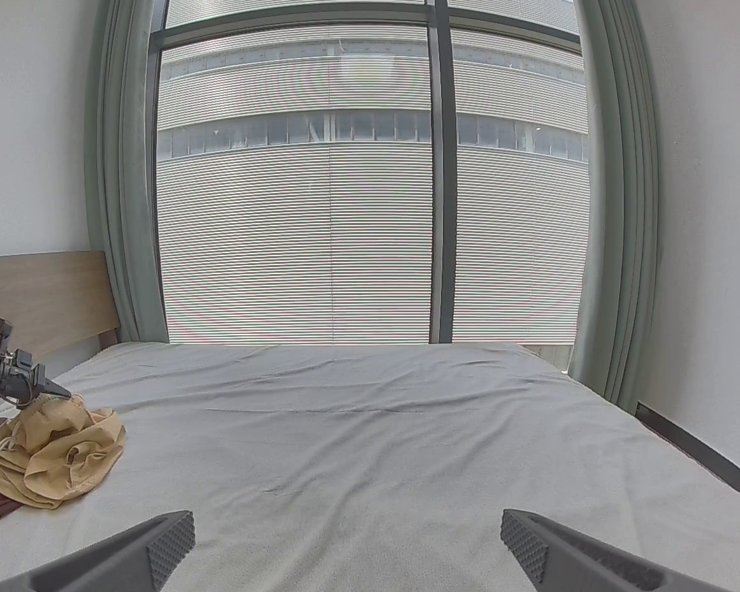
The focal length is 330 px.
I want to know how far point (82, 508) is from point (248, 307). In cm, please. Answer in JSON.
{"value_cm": 125.4}
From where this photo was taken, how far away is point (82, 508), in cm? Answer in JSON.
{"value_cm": 36.2}
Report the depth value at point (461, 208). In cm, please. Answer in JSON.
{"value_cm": 149.8}
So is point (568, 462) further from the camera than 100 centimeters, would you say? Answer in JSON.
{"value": false}
